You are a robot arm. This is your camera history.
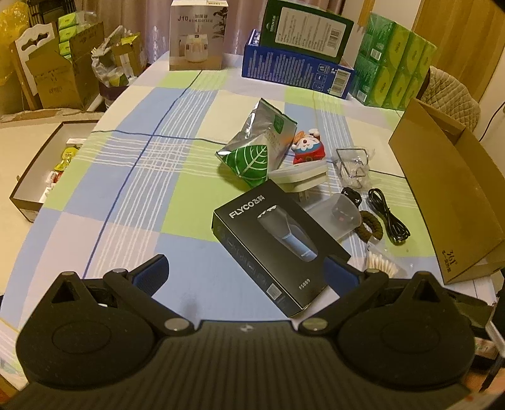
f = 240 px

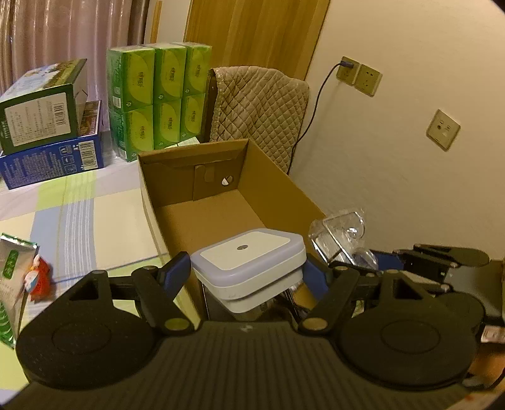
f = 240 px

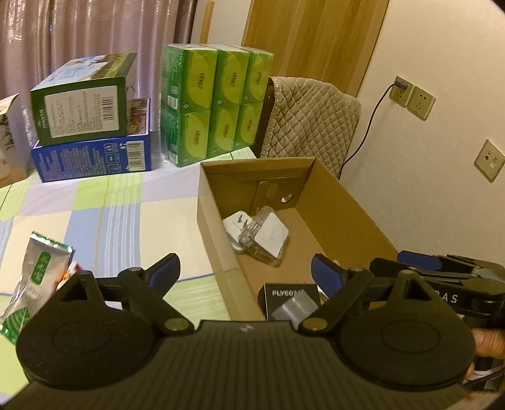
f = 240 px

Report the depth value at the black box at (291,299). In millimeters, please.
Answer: 264 mm
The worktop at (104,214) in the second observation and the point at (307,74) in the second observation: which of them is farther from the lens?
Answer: the point at (307,74) in the second observation
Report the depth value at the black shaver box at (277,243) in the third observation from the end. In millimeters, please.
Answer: 219 mm
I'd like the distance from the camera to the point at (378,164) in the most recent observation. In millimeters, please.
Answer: 772 mm
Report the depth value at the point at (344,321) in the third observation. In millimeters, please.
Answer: 63 mm
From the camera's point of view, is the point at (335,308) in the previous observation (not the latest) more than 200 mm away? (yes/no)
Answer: no
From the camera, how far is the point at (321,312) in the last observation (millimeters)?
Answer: 66 mm
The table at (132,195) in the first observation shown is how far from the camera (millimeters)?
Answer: 283 mm
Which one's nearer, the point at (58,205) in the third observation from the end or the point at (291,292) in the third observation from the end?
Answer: the point at (291,292) in the third observation from the end
